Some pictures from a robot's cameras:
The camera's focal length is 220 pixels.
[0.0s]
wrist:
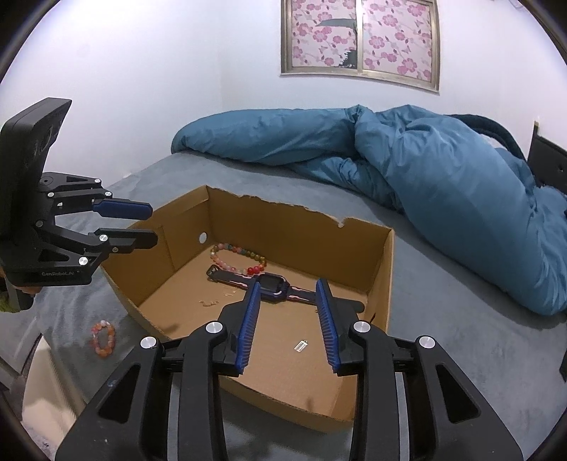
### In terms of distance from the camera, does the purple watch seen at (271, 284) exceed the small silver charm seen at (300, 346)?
Yes.

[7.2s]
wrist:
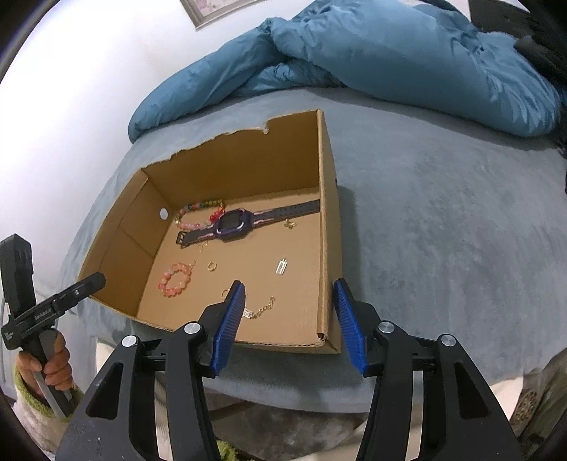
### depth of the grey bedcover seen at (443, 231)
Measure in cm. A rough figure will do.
20cm.

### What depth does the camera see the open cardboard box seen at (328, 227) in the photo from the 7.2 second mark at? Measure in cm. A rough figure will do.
13cm.

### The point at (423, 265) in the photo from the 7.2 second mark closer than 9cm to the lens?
No.

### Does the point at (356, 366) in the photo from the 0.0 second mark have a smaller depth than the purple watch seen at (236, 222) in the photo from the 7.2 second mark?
Yes.

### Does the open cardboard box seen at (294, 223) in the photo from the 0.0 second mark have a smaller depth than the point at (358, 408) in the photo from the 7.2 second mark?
No.

